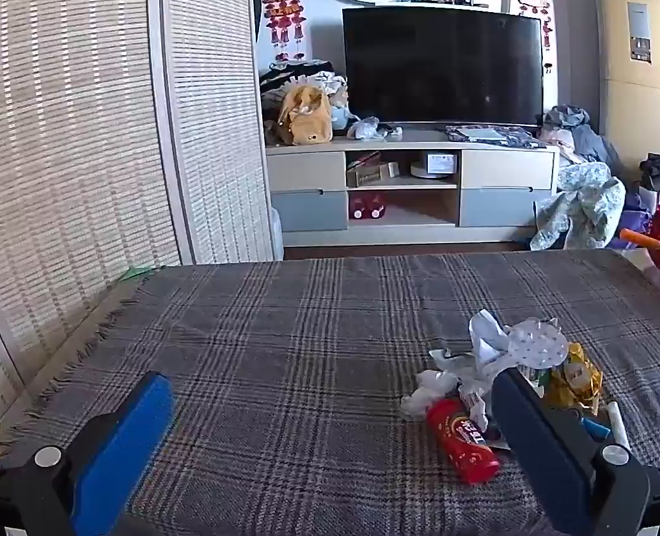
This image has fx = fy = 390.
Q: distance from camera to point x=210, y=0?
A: 805mm
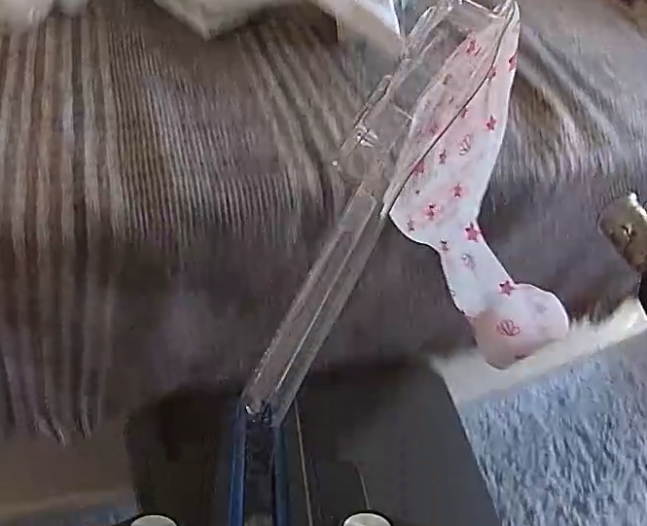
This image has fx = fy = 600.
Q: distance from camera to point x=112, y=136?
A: 208mm
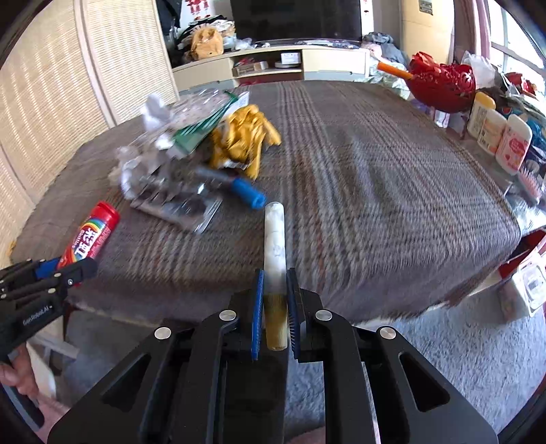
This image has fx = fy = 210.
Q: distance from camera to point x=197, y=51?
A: 1035mm
